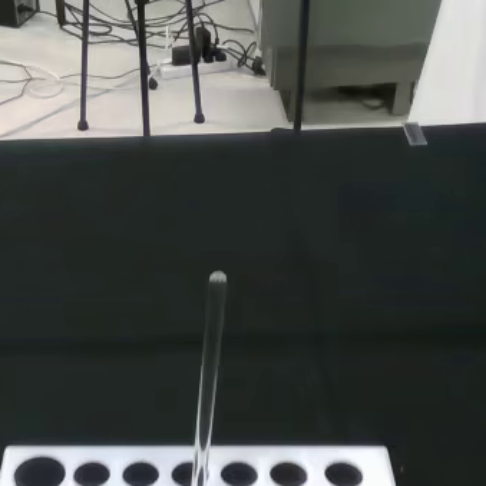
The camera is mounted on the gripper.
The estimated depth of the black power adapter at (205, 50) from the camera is 112.8 inches.
